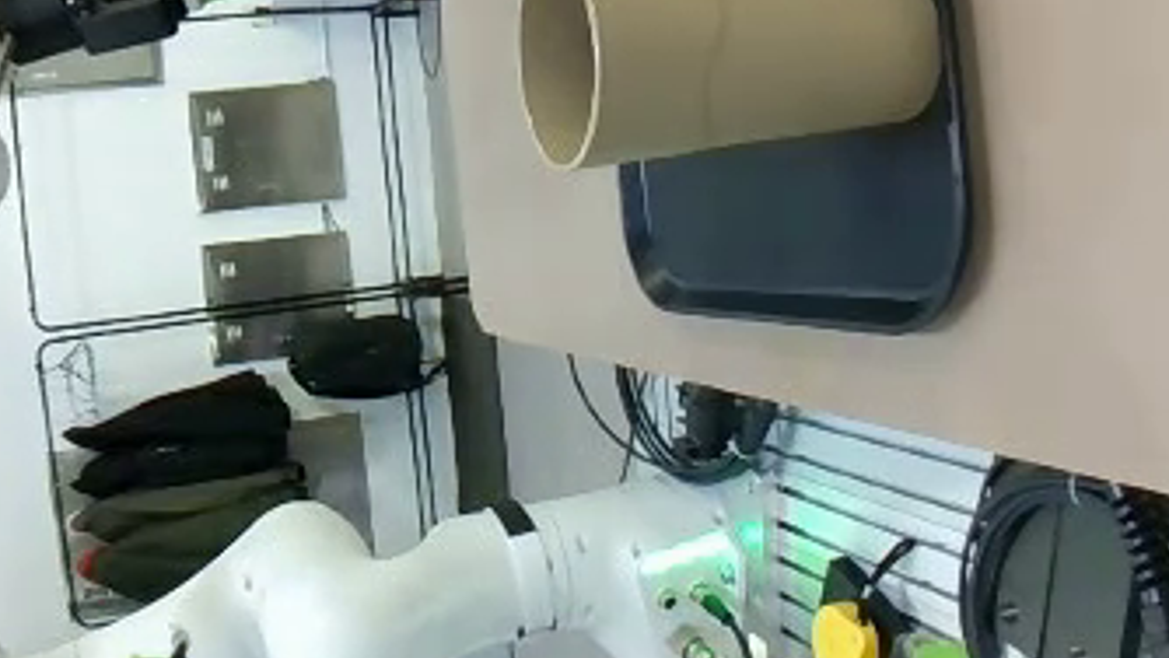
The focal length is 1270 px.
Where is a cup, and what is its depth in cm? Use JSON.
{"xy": [656, 54], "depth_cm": 43.6}
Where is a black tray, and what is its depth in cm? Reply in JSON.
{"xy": [827, 229], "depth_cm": 59.3}
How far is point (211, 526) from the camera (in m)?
3.841
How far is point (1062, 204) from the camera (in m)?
0.438
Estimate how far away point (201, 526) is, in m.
3.827
